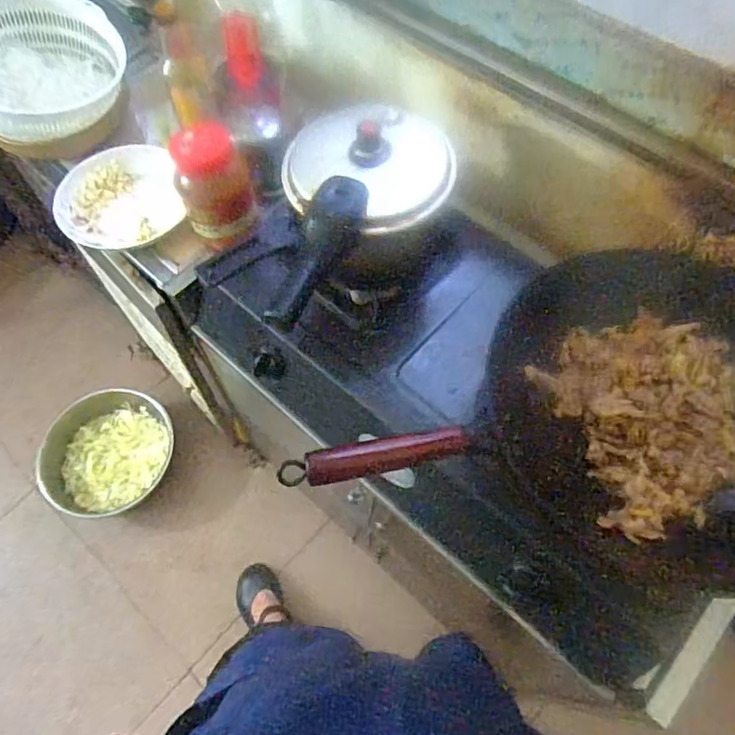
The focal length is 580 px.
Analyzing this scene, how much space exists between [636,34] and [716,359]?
380 millimetres

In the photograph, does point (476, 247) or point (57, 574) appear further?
point (57, 574)

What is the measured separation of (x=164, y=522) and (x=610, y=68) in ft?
4.538

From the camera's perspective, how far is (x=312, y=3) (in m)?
0.872

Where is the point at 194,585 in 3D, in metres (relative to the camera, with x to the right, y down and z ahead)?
(-0.440, 0.556, 1.493)

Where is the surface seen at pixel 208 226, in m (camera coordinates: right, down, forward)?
(-0.228, -0.203, 0.834)

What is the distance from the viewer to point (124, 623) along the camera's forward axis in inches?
59.80

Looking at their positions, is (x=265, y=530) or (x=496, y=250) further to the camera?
(x=265, y=530)

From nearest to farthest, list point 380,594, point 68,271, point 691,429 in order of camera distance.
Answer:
point 691,429 → point 380,594 → point 68,271

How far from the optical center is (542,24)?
0.718 meters

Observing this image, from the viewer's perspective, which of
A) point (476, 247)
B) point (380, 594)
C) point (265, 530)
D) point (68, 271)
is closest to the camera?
point (476, 247)

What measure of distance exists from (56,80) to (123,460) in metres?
0.901

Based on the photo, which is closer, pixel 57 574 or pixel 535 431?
pixel 535 431

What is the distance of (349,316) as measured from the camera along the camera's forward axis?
31.04 inches

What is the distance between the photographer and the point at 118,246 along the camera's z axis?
864 millimetres

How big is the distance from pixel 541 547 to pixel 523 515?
0.134 feet

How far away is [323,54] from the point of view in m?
0.942

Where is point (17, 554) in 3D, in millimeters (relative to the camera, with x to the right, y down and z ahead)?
(-990, 530, 1646)

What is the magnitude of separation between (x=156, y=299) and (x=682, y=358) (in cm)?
73.5

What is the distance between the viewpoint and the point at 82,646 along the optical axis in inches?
60.09

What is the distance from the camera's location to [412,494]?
0.735 metres

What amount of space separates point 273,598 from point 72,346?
102.3 cm

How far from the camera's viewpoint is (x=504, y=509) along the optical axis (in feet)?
2.321
